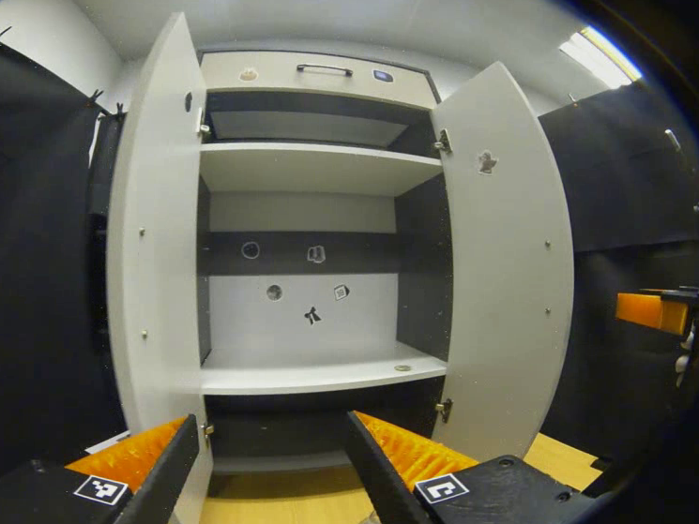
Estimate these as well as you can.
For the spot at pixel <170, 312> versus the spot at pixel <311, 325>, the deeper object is the spot at pixel <311, 325>.
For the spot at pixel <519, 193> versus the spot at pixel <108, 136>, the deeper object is the spot at pixel <108, 136>.
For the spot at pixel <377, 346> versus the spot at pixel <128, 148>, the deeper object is the spot at pixel <377, 346>.
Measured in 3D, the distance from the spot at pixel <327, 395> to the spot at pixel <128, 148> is 28.3 in.
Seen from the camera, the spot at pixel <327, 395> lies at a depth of 27.2 in.
